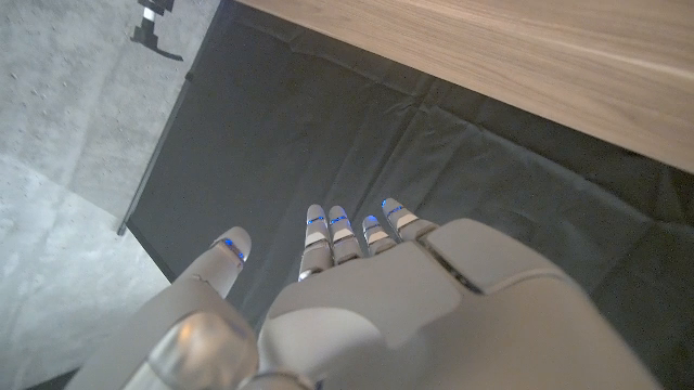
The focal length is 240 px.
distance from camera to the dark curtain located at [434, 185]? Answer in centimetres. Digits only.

49.5

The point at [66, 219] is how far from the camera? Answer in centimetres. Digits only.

76.9

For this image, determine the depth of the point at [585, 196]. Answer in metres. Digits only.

0.399

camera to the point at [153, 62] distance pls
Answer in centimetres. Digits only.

75.1

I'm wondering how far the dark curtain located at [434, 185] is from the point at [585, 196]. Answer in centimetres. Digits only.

23.3

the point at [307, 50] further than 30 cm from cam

Yes.

